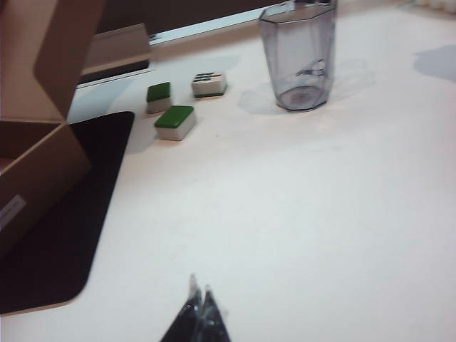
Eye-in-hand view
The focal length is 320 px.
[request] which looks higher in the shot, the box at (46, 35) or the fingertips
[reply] the box at (46, 35)
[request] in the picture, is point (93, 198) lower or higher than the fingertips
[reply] higher
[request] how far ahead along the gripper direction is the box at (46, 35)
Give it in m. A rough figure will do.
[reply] 0.25 m
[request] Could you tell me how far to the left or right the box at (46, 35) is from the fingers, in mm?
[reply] left 162 mm
